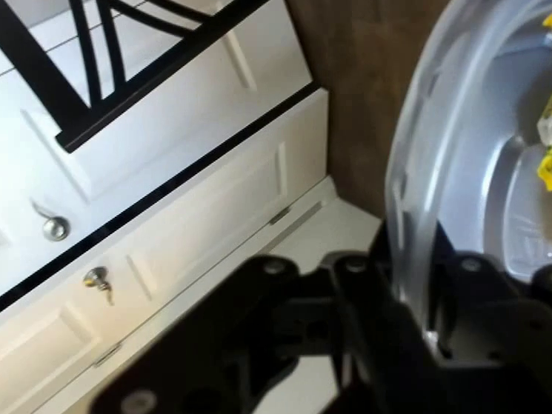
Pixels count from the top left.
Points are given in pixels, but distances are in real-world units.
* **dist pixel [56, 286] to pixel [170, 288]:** 0.41 m
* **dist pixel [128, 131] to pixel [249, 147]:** 0.36 m
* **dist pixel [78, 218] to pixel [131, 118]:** 0.29 m
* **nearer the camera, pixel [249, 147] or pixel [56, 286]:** Pixel [56, 286]
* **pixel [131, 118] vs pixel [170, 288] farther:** Pixel [170, 288]
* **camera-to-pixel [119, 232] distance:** 1.49 m
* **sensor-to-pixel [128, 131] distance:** 1.44 m
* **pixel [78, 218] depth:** 1.45 m
